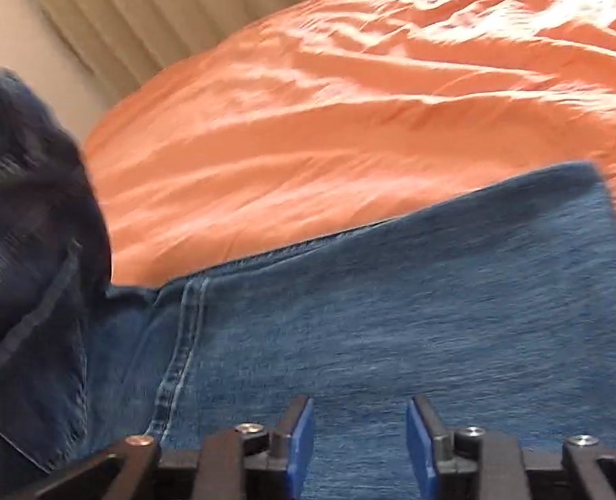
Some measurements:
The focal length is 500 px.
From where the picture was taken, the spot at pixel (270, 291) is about 0.360 m away.
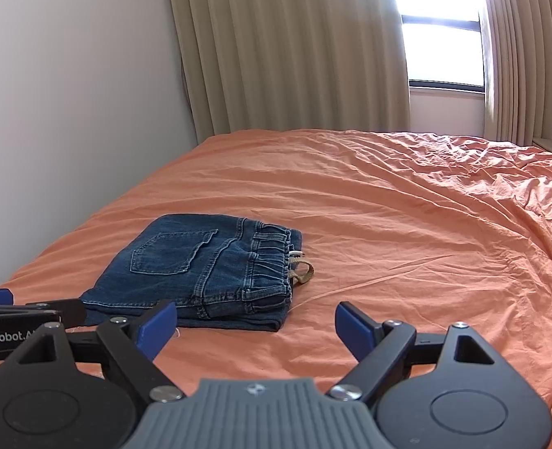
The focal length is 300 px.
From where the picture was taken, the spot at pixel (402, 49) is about 1.422 m away.
